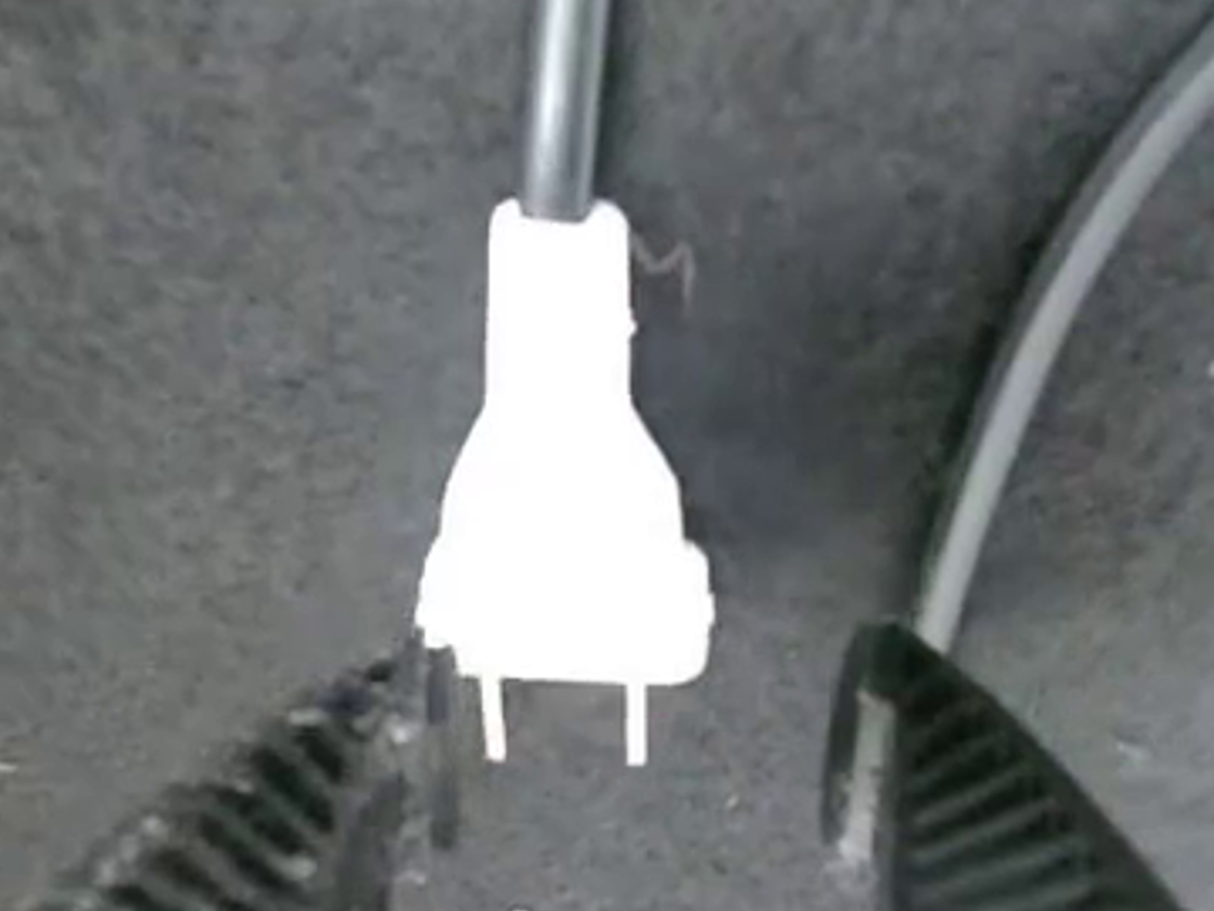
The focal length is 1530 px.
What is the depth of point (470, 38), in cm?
10.1
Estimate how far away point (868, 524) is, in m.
0.13
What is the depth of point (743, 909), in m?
0.17
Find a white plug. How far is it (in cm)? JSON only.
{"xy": [561, 578], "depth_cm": 11.4}
